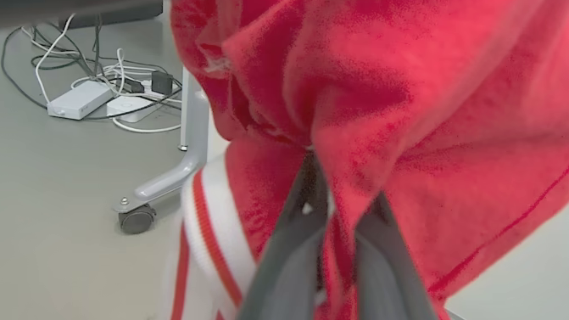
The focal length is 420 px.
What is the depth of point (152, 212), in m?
0.815
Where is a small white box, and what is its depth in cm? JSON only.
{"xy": [89, 96], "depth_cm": 118.1}
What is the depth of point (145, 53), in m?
1.646
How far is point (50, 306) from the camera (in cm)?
63.6
